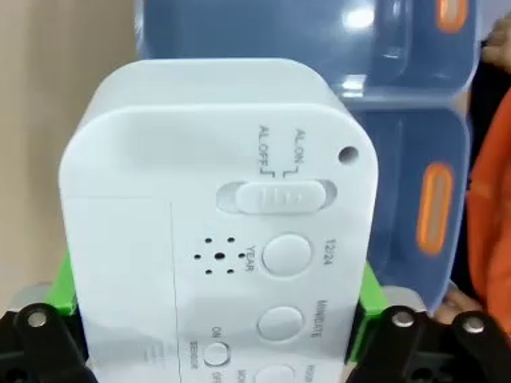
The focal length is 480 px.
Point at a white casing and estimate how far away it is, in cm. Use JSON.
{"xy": [196, 160], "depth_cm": 9.2}
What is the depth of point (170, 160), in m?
0.092
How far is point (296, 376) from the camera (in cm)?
10.9
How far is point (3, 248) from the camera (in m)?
0.379
